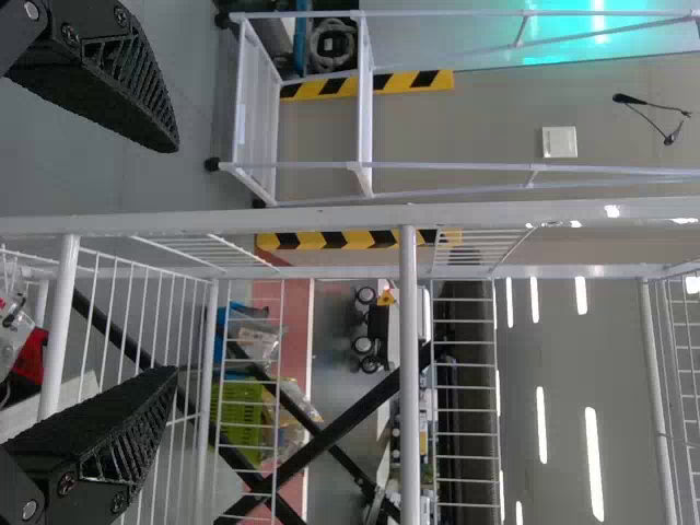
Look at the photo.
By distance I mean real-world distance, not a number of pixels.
[INFO] distance from point 312,132 to point 463,35: 2.5 feet.
[INFO] depth to point 512,132: 5.2 feet.
[INFO] distance camera to point 463,35: 5.8 feet.
[INFO] point 436,210 camera depth: 0.9 feet.
[INFO] point 311,148 range from camera: 5.7 feet.
[INFO] distance from camera to point 258,129: 5.4 feet.
